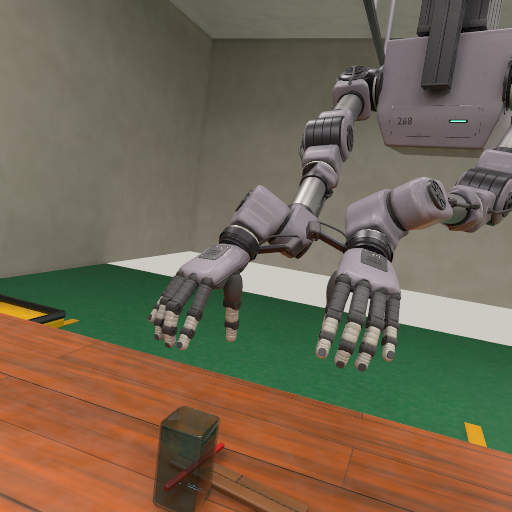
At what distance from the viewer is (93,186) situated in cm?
636.4

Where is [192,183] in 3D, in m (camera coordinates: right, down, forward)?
(-1.307, -1.492, 9.062)

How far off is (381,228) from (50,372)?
33.67 inches

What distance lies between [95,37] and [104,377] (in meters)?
6.128

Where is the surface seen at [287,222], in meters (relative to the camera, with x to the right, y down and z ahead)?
(0.050, -0.053, 0.702)

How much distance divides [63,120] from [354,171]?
16.231ft

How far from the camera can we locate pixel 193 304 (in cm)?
58.0

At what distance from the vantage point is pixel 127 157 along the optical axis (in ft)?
22.883

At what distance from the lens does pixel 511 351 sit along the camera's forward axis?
4.821m

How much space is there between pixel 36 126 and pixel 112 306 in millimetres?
2468

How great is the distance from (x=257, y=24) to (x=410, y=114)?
779.0cm

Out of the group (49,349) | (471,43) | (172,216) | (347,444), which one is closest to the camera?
(347,444)

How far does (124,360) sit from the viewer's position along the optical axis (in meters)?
1.166

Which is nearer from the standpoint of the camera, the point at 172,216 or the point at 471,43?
the point at 471,43

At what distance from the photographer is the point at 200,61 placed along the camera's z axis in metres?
8.573

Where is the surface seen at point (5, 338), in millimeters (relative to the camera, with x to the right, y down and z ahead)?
(-690, 227, 1213)

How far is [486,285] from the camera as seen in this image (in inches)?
295.68

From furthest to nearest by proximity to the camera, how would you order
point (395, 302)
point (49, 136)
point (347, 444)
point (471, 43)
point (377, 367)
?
point (49, 136) → point (377, 367) → point (471, 43) → point (347, 444) → point (395, 302)

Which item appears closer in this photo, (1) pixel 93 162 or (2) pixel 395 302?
(2) pixel 395 302

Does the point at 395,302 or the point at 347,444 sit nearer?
the point at 395,302

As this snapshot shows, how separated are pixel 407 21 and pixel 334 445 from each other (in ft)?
25.177

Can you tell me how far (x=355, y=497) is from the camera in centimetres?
72.9

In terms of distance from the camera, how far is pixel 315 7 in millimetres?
6892
